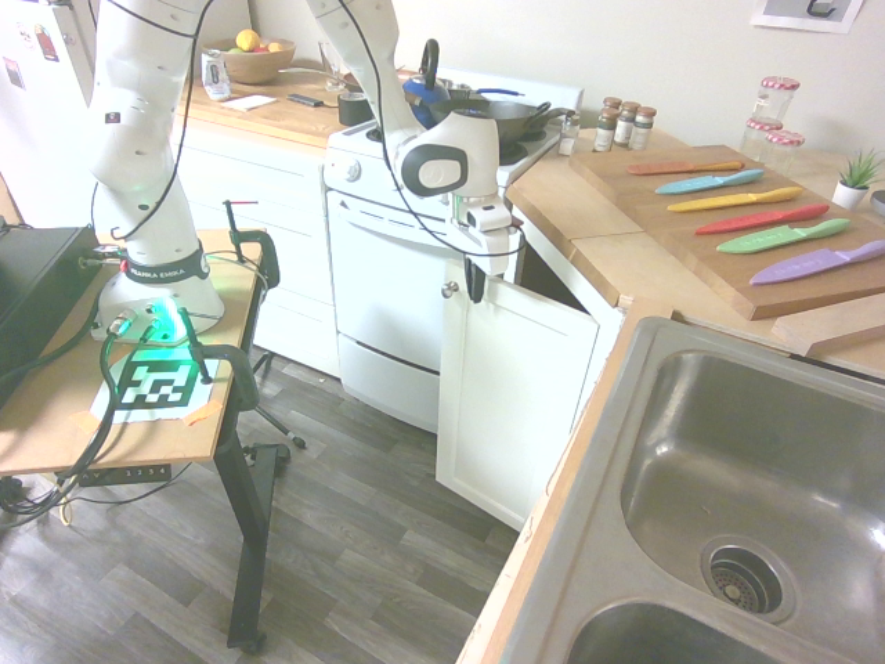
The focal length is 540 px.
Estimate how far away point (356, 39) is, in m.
0.737
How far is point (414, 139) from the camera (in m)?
0.881
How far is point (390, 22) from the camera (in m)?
0.740
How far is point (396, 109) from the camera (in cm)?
91.4
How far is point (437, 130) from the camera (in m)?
0.872
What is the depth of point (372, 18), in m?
0.724
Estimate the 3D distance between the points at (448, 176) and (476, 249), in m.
0.150
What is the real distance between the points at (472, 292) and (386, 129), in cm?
33.4
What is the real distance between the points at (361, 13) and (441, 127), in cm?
21.0
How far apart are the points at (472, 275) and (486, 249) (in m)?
0.121
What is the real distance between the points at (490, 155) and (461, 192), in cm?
7.8
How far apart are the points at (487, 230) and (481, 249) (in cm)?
4.1
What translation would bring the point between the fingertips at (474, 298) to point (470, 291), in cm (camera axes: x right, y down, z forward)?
-0.9, -1.2, -1.6
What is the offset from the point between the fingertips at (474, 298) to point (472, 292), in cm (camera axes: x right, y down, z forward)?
-0.7, -0.9, -2.1
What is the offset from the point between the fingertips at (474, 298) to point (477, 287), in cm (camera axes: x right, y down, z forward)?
0.4, -2.0, -2.7
